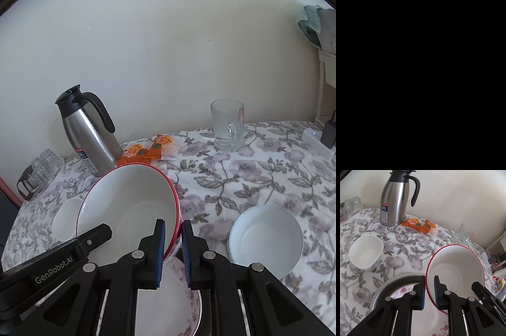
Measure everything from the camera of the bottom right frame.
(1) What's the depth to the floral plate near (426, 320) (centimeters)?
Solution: 16.2 cm
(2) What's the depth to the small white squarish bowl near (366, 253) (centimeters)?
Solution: 23.1 cm
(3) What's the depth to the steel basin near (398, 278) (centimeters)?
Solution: 17.2 cm
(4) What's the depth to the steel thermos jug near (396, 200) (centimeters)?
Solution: 24.8 cm
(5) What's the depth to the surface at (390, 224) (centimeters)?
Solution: 32.8 cm
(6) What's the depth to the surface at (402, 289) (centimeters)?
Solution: 16.5 cm
